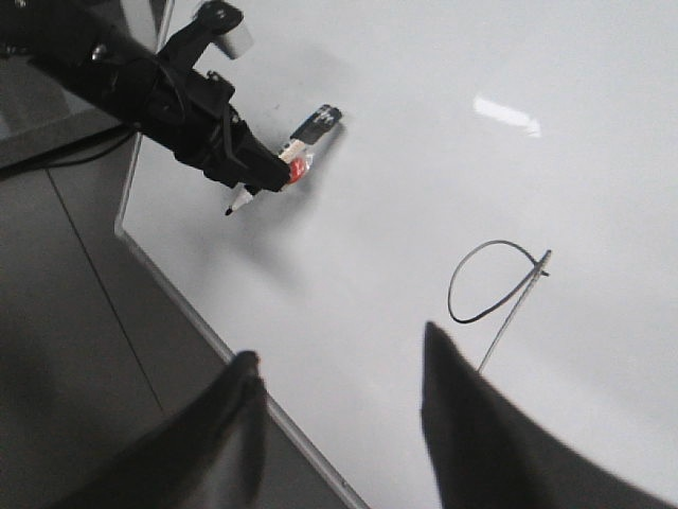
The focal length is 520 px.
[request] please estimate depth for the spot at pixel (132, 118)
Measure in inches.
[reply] 14.7 in
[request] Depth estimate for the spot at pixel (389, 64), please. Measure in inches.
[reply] 18.0 in
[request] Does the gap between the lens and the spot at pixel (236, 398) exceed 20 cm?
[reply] No
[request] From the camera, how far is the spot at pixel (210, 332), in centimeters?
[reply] 66.6 cm
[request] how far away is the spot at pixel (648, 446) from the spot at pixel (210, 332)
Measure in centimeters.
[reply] 49.5 cm
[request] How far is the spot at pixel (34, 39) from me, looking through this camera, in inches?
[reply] 12.7 in
